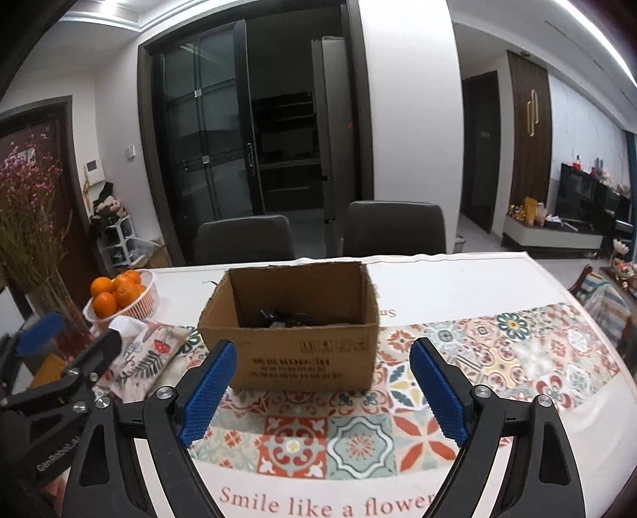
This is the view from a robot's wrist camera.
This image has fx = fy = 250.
Please give distance of the open brown cardboard box at pixel (295, 343) from the spot at (165, 224).
[a] 113.6 centimetres [b] 178.1 centimetres
[b] 178.1 centimetres
The spot at (192, 203) and the patterned tablecloth at pixel (358, 442): distance?
[a] 391.9 centimetres [b] 82.3 centimetres [c] 37.7 centimetres [d] 179.6 centimetres
[d] 179.6 centimetres
What's the depth of the patterned tablecloth at pixel (358, 442) in this frame?
[a] 27.1 centimetres [b] 80.0 centimetres [c] 46.6 centimetres
[a] 27.1 centimetres
